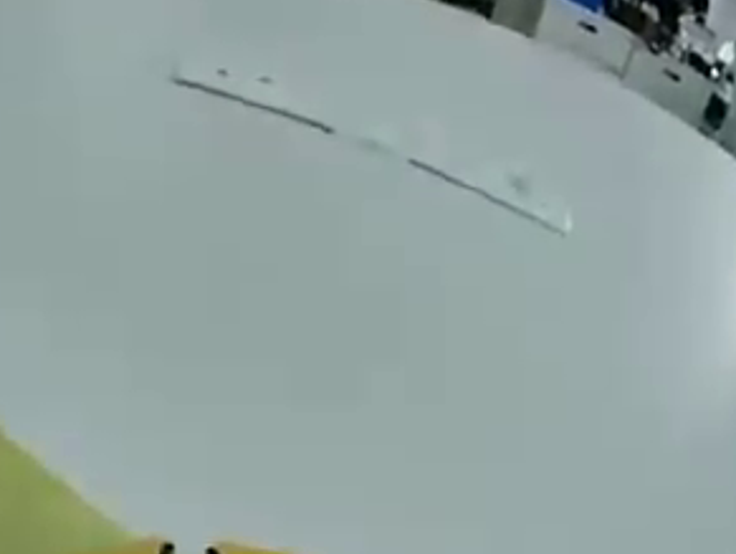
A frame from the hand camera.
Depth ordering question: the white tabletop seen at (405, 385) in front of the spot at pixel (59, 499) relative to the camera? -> No.
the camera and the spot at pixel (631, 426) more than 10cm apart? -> Yes.
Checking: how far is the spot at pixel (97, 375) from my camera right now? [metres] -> 0.169m.
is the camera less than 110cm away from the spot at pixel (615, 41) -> No.
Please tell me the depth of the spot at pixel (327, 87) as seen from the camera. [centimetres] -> 40.3cm.
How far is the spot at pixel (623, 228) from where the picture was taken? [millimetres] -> 379mm.
